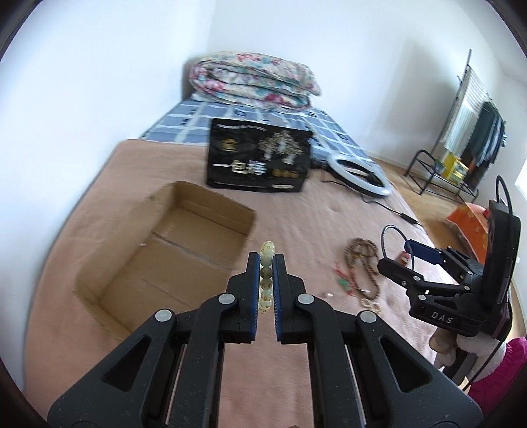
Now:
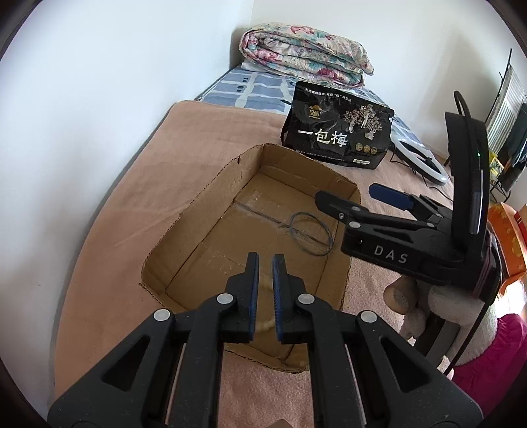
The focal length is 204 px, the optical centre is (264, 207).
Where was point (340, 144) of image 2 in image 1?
[257, 172]
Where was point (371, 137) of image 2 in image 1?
[289, 162]
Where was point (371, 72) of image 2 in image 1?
[319, 93]
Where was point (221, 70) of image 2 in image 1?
[171, 103]
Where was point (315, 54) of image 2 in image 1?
[261, 80]
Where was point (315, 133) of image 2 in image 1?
[230, 165]
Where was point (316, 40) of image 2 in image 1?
[262, 66]
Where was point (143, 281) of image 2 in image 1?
[79, 294]
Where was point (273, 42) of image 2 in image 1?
[221, 72]
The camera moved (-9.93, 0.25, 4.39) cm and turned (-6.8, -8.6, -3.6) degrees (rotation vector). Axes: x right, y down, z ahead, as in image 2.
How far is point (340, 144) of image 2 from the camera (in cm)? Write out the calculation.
In image 1: (257, 172)
Lens distortion: too large to triangulate
Depth by eye ≈ 38.5 cm
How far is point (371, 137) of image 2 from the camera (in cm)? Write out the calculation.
In image 1: (289, 162)
Lens distortion: too large to triangulate
Depth by eye ≈ 37.7 cm
